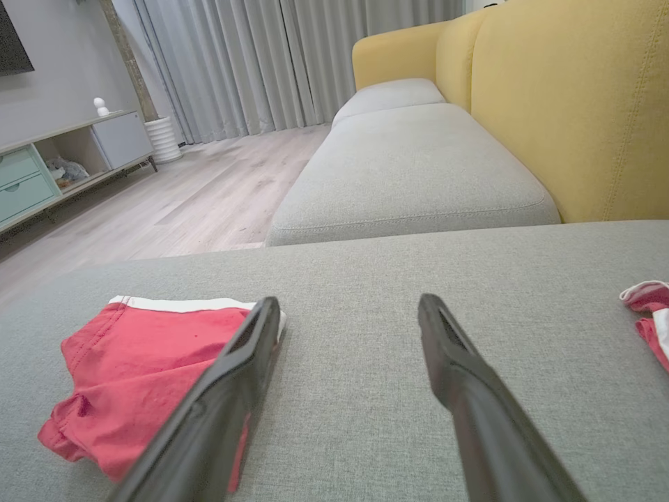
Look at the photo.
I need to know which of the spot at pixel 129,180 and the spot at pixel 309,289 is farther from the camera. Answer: spot at pixel 129,180
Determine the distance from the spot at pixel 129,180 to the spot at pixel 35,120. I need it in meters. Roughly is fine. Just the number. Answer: 0.7
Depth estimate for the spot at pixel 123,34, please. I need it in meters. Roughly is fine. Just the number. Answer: 3.0
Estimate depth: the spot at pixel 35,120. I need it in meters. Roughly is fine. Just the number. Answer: 2.3
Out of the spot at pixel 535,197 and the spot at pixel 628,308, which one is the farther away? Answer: spot at pixel 535,197
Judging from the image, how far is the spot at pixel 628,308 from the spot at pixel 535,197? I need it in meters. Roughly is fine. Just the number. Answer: 0.4
